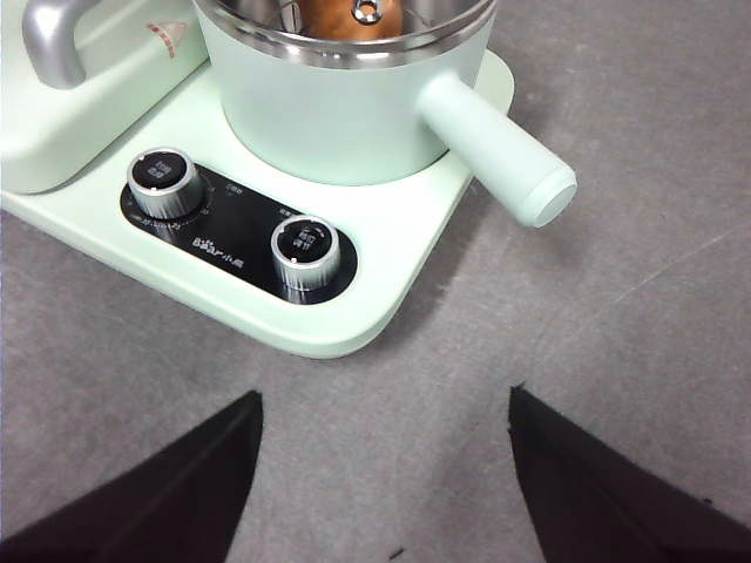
Operator: Along the gripper frame's vertical axis, how far is the lid near (337, 41) from where the gripper points? Measure in meters. Reply in plain English.
Robot: 0.085 m up relative to the gripper axis.
Operator: How far to the side of the end effector does the pot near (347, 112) lie? Measure in meters. Reply in plain English.
Robot: Just about 0.019 m to the left.
Operator: sideways move needed to align with the lid near (337, 41)? Measure in meters. Reply in plain English.
Robot: Approximately 0.021 m to the left.
Operator: left or right to line up w/ the handle near (528, 178)? Reply in plain English.
Robot: The handle near (528, 178)? right.
Operator: My camera shows the pot; should I move up or down in this frame to point straight at it? Reply in plain English.
Robot: That's a move up.
